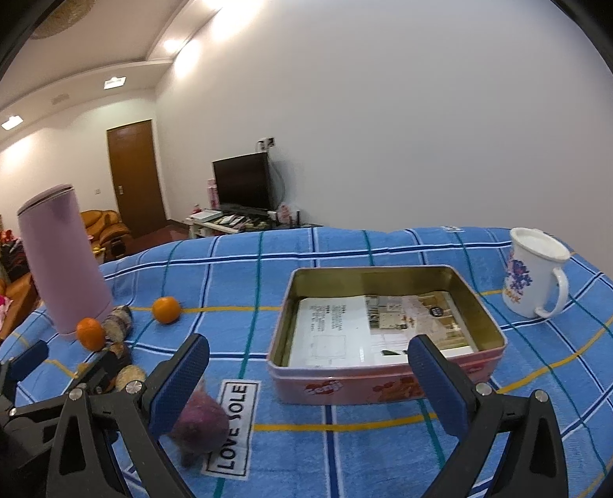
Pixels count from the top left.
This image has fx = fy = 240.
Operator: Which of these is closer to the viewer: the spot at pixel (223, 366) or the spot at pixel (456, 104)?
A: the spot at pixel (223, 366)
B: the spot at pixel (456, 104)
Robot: A: the spot at pixel (223, 366)
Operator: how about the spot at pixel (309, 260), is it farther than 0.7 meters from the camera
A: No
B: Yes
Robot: A: No
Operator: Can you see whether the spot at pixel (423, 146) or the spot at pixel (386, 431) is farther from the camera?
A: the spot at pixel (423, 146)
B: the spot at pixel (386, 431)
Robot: A: the spot at pixel (423, 146)
